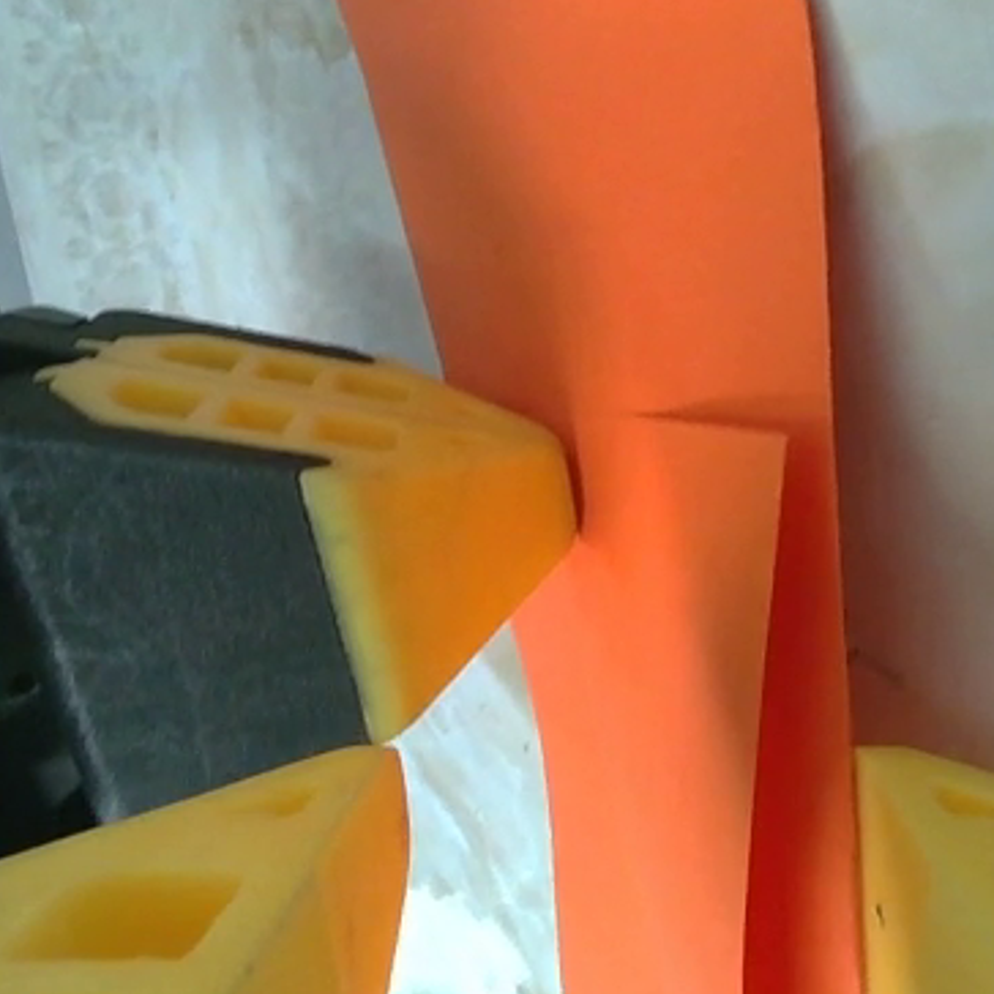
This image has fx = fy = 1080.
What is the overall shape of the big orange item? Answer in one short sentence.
It is a long, broad strip.

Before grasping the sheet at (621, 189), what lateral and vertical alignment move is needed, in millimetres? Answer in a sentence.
The horizontal and vertical correction to target the sheet at (621, 189) is 0 millimeters to the left and 41 millimeters up.

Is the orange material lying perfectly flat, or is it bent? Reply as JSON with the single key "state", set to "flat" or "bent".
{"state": "bent"}

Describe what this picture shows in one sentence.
A close-up shows yellow and black gripper parts around a curved orange strip that looks like paper, in front of a blotchy pale grey surface.

